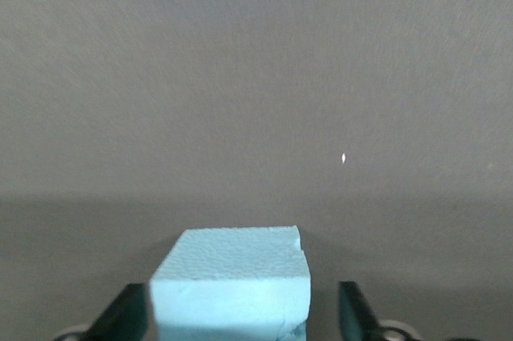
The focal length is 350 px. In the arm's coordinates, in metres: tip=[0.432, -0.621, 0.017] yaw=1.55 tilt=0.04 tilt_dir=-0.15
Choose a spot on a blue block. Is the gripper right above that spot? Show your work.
Blue block: pixel (231, 307)
Spot straight below the gripper: (243, 307)
Error right in the image: about -0.001 m
Error up in the image: about 0.016 m
Image right, in the arm's axes = (cos(yaw), sin(yaw)) = (cos(1.55), sin(1.55)) = (0.021, 1.000)
Image up, in the arm's axes = (-sin(yaw), cos(yaw)) = (-1.000, 0.021)
Move = error right * image right + error up * image up = -0.001 * (0.021, 1.000) + 0.016 * (-1.000, 0.021) = (-0.016, -0.001) m
Goal = tip + move = (0.432, -0.621) + (-0.016, -0.001) = (0.416, -0.622) m
Length of the move = sqrt((-0.016)^2 + (-0.001)^2) = 0.016 m
Lined up (within 0.02 m)? 0.016 < 0.02, so yes
